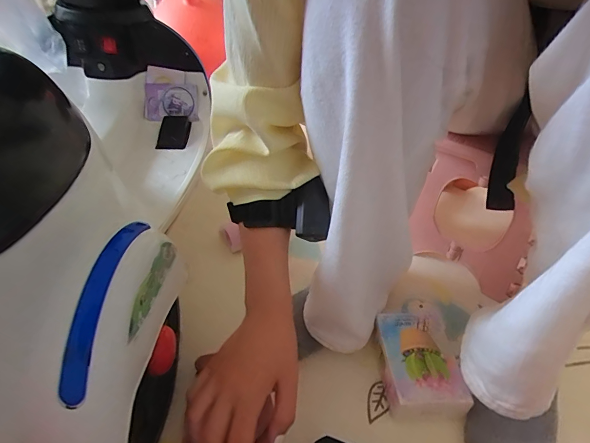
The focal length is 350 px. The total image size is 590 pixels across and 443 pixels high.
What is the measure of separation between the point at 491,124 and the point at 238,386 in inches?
14.49

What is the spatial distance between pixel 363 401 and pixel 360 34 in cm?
41.4

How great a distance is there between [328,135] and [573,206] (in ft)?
0.561

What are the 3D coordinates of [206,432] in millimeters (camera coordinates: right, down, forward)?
(-72, 171, 283)

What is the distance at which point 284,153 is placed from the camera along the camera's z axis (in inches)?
13.71

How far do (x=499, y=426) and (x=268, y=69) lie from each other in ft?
1.363

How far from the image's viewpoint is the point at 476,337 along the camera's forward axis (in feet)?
1.028

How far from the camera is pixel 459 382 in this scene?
37.3 cm

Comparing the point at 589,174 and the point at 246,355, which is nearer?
the point at 589,174

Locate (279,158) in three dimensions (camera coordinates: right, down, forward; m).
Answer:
(-0.015, -0.061, 0.342)

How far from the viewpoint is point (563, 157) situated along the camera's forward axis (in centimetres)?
20.4

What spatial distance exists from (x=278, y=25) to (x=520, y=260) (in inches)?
17.43

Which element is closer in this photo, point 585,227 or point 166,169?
point 585,227

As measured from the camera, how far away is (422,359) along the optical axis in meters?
0.396

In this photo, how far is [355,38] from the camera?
0.668 ft

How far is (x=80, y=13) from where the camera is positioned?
20.50 inches

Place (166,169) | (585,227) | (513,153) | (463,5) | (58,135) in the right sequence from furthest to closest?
(166,169) → (513,153) → (58,135) → (585,227) → (463,5)

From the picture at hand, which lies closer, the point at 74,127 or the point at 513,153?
the point at 74,127

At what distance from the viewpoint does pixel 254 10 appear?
0.777ft

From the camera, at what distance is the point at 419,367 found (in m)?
0.389

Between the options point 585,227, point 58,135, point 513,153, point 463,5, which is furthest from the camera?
point 513,153

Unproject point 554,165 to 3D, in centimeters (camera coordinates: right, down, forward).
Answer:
(15.7, -3.4, 21.3)

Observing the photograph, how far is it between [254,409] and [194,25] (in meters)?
0.817
